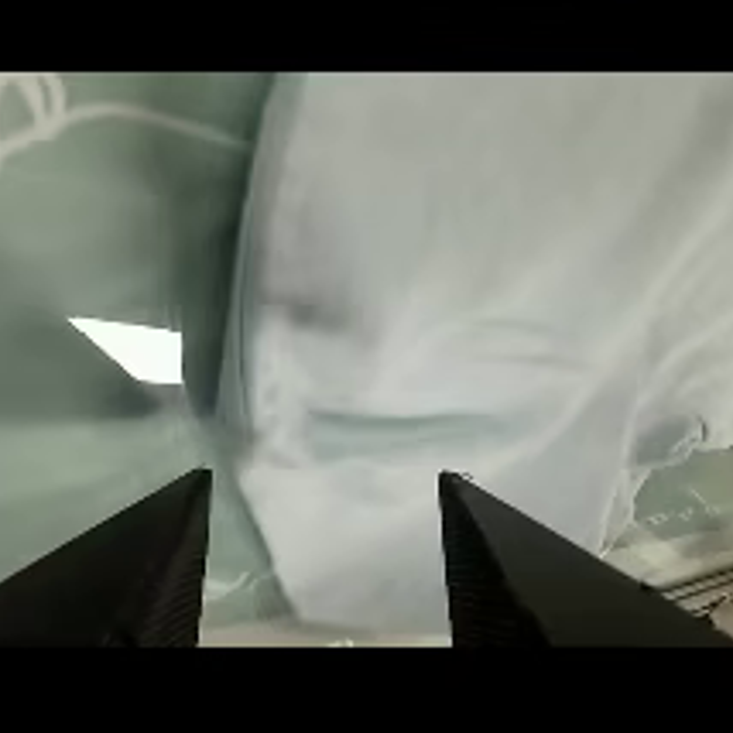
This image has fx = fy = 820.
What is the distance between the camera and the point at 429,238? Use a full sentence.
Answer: The point at 429,238 has a depth from the camera of 0.188 metres.
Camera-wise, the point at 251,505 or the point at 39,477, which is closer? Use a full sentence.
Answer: Between the point at 39,477 and the point at 251,505, the nearer to the camera turns out to be the point at 39,477.
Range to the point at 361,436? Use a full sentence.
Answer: In camera coordinates, the point at 361,436 has a depth of 0.221 metres.
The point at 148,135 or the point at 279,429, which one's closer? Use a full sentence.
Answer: In this photo, of the point at 279,429 and the point at 148,135, the one closer to the camera is the point at 148,135.
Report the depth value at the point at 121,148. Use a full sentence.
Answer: The point at 121,148 appears at a camera distance of 0.133 metres.
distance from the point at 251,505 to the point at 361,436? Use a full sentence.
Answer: The Euclidean distance from the point at 251,505 to the point at 361,436 measures 0.034 metres.
